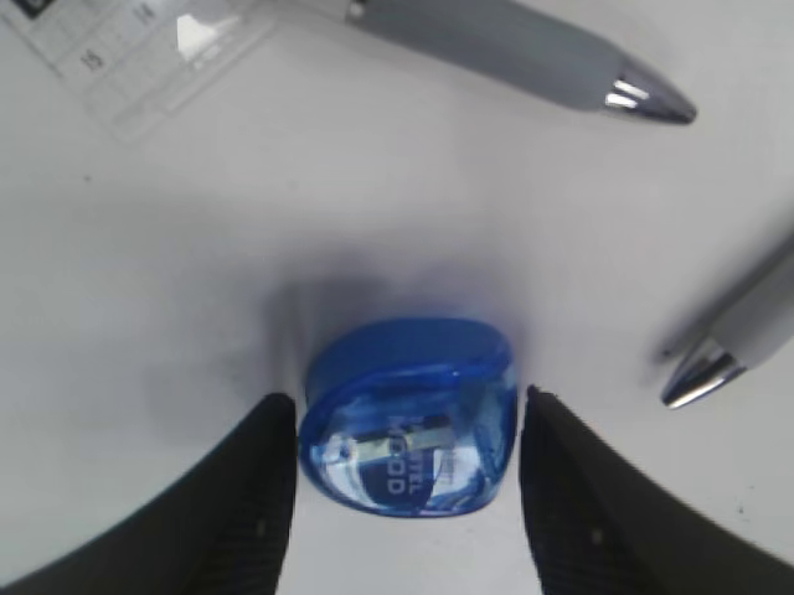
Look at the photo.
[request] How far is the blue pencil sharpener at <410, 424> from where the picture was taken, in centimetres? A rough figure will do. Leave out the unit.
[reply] 11
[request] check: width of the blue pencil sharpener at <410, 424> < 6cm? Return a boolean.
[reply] True
